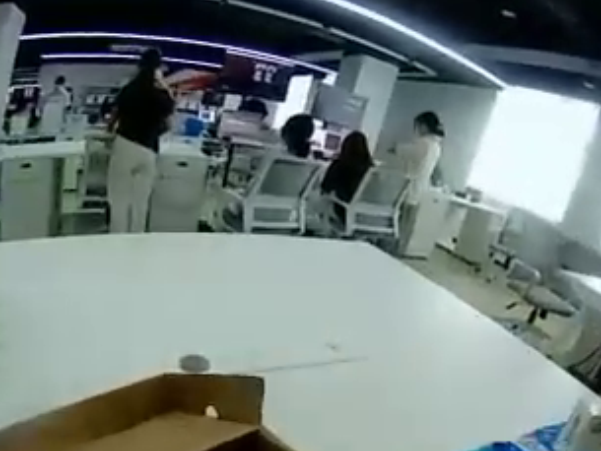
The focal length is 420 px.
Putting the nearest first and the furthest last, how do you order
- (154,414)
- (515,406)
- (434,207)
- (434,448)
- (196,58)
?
(154,414) < (434,448) < (515,406) < (434,207) < (196,58)

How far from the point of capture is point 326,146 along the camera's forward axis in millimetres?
3761

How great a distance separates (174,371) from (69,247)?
532mm

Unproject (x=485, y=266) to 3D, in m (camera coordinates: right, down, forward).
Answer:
(1.983, 0.380, 4.165)

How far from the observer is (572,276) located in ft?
6.33

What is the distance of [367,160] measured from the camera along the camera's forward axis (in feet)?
10.09

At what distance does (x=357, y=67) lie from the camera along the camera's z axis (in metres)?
5.57

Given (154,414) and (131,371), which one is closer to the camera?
(154,414)

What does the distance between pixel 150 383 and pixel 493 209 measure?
176.80 inches

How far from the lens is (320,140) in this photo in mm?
3734

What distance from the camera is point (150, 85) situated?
8.022 feet

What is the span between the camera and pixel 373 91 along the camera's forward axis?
567.7 centimetres

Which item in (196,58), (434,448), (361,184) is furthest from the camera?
(196,58)

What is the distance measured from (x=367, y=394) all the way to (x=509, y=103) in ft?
16.84

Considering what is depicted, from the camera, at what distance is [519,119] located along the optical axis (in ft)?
14.71

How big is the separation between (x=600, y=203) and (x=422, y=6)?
282.0 cm

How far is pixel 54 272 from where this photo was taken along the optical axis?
701 mm

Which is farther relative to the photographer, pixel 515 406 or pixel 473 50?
pixel 473 50

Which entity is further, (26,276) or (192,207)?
(192,207)

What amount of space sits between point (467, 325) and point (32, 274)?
0.89 m

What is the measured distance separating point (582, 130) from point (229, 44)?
4.93 meters

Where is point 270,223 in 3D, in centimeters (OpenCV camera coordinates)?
(-19.2, -1.6, 272.5)

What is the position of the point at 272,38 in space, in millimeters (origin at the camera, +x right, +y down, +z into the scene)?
(-520, -2944, 5991)
